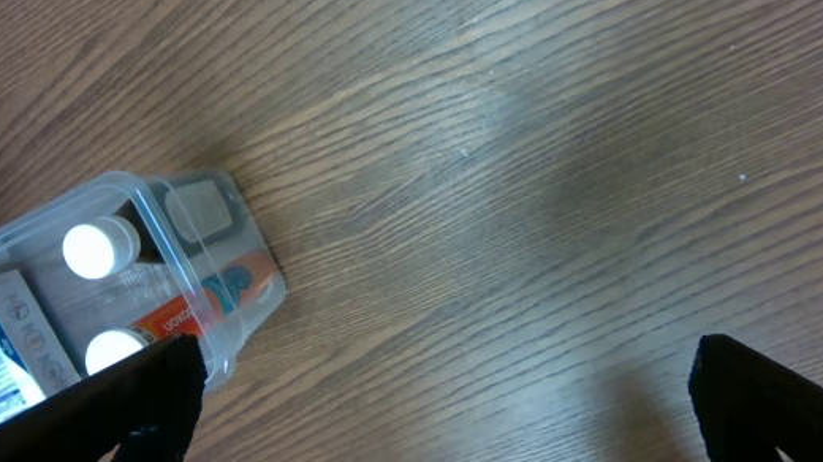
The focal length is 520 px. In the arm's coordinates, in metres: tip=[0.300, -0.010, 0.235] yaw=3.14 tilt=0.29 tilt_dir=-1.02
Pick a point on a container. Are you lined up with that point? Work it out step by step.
Container: pixel (185, 209)
Going straight down, the gripper lands at: (500, 160)
Error right in the picture ~ -0.194 m
Error up in the picture ~ -0.028 m
Picture right, in the arm's axes = (cos(yaw), sin(yaw)) = (cos(3.14), sin(3.14)) = (-1.000, 0.002)
Picture up, in the arm's axes = (-sin(yaw), cos(yaw)) = (-0.002, -1.000)
Move = error right * picture right + error up * picture up = -0.194 * (-1.000, 0.002) + (-0.028) * (-0.002, -1.000) = (0.194, 0.028) m
Goal = tip + move = (0.300, -0.010) + (0.194, 0.028) = (0.494, 0.018) m
Length of the move = sqrt(0.194**2 + 0.028**2) = 0.196 m
Lined up (within 0.02 m)? 0.196 >= 0.02, so no
